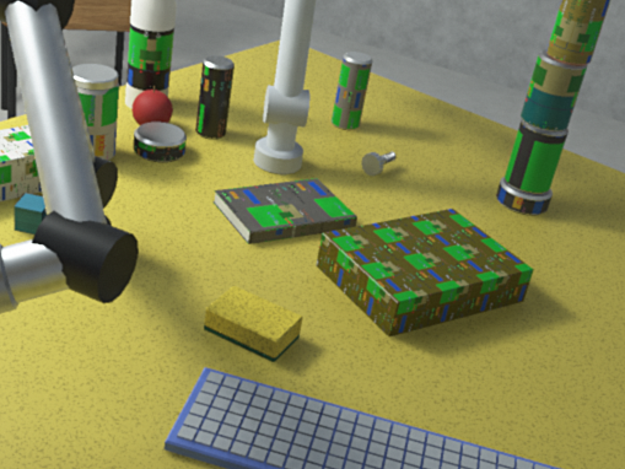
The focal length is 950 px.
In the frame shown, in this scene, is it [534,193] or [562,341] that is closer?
[562,341]

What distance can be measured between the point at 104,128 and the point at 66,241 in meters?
0.624

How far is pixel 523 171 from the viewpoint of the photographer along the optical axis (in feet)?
4.994

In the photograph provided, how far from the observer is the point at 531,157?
4.946 ft

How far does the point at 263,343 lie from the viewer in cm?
111.2

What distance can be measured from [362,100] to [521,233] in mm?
396

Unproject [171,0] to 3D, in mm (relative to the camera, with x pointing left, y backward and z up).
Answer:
(238, -1586, 395)

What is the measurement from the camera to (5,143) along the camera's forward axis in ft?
4.406

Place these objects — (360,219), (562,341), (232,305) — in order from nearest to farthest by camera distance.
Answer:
(232,305), (562,341), (360,219)

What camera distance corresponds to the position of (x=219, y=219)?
138.3cm

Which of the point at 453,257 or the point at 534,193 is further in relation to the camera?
the point at 534,193

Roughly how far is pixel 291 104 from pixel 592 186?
0.571 metres

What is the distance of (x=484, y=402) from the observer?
3.680ft

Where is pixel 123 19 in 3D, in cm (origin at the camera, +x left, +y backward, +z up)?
(55.8, -277.1, 63.7)

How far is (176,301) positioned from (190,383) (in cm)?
15.8

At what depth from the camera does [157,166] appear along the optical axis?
149.4 centimetres

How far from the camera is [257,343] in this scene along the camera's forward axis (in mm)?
1116
